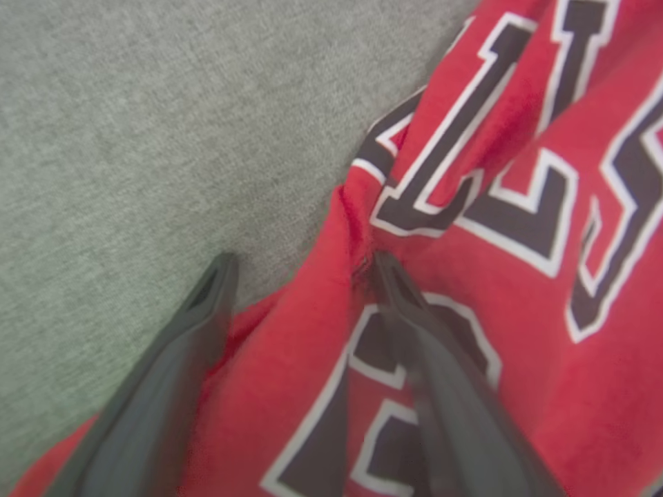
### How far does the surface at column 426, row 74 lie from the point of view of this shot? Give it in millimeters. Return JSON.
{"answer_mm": 103}

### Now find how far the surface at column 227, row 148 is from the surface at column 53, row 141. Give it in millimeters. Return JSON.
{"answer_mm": 47}

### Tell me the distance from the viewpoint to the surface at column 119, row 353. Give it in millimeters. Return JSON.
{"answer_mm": 90}

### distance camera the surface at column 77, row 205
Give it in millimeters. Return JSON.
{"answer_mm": 87}

